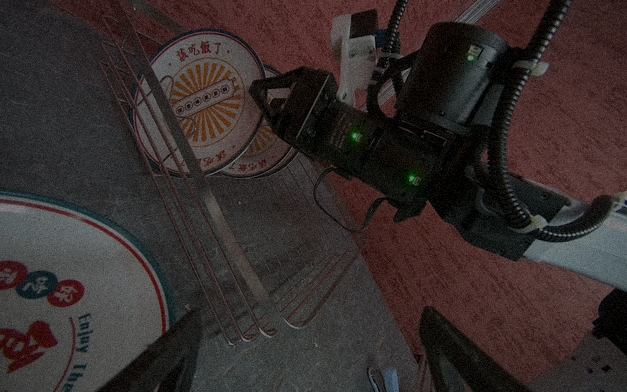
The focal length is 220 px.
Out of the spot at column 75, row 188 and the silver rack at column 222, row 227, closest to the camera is the silver rack at column 222, row 227.
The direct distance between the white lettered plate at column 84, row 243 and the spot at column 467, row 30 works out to 0.315 m.
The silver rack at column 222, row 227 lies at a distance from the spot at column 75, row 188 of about 0.159 m.
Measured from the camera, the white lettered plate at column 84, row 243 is 0.173 m away.
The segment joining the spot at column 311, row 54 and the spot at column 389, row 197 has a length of 0.507 m.
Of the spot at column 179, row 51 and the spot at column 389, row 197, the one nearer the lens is the spot at column 389, row 197.
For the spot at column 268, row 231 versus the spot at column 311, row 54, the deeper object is the spot at column 311, row 54.
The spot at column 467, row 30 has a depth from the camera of 0.146 m.
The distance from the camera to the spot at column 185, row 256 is 0.259 m.
